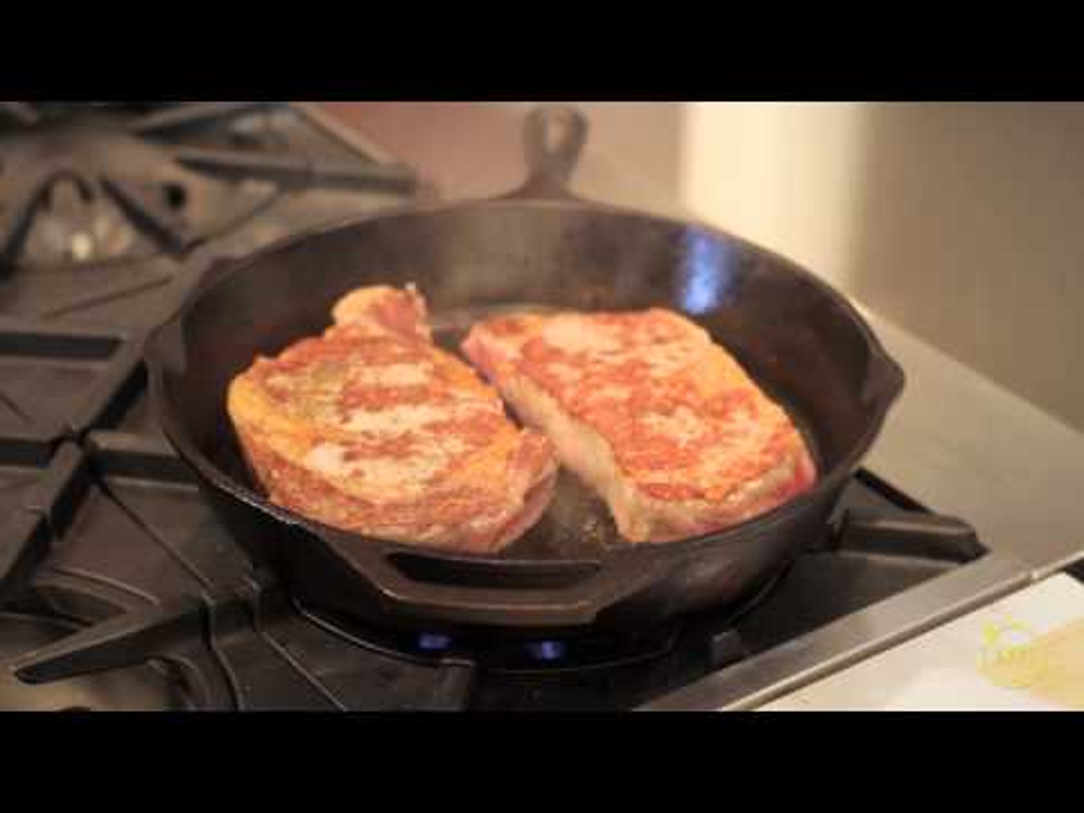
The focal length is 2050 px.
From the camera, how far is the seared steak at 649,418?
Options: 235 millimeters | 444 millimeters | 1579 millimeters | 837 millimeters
837 millimeters
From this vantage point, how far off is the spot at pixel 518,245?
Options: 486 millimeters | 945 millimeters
945 millimeters
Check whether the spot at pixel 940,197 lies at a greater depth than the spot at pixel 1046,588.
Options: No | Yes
Yes
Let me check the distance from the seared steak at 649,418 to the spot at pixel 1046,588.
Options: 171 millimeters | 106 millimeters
171 millimeters
